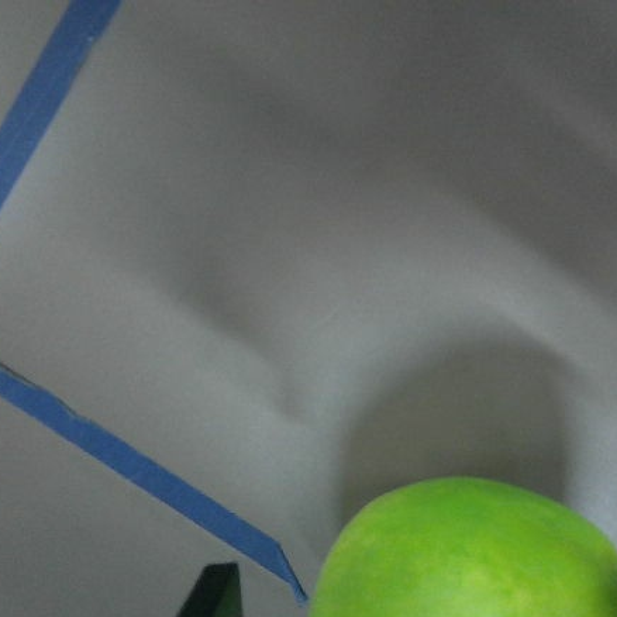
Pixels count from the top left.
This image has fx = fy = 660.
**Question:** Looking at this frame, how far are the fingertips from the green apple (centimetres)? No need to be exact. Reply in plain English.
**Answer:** Straight-line range from the fingertips to the green apple: 1 centimeter.

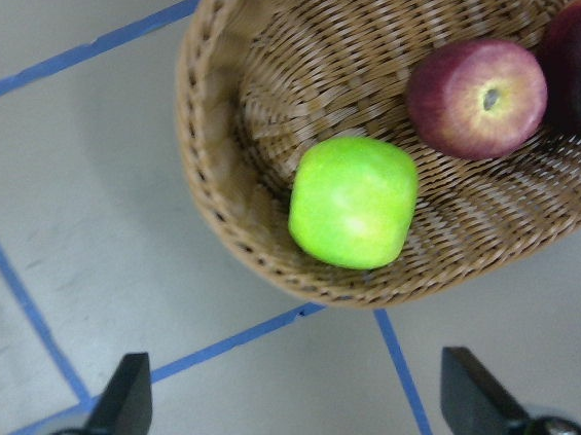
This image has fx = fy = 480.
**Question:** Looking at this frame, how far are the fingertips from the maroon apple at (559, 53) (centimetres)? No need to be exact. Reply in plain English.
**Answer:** Straight-line range from the fingertips to the maroon apple at (559, 53): 28 centimeters.

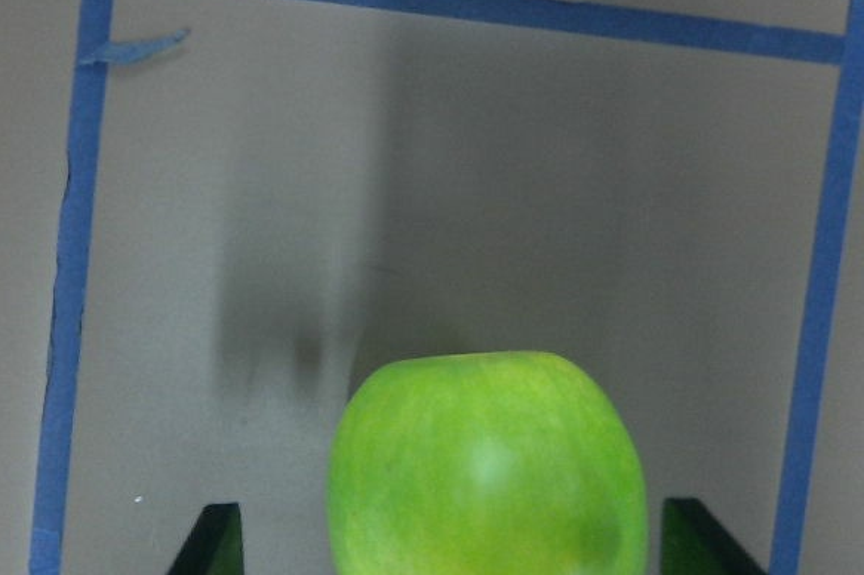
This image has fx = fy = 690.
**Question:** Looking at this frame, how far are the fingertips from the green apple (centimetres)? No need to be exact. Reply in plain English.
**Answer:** Straight-line range from the fingertips to the green apple: 2 centimeters.

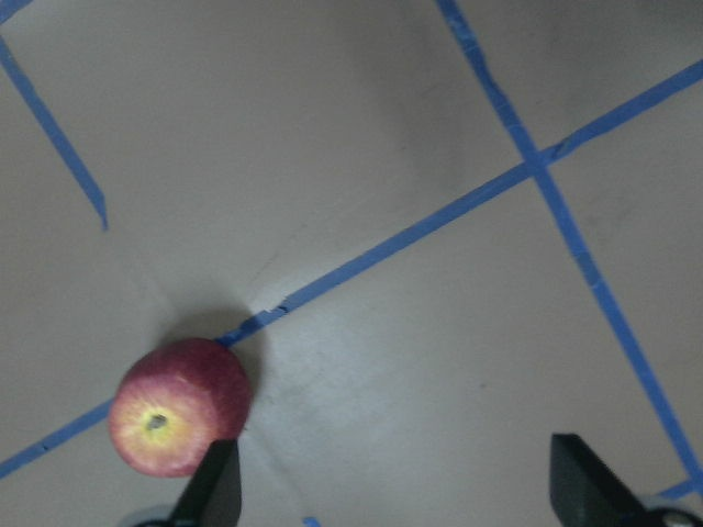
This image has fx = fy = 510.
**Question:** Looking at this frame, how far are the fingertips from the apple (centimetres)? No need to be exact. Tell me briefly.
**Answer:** Straight-line range from the fingertips to the apple: 16 centimeters.

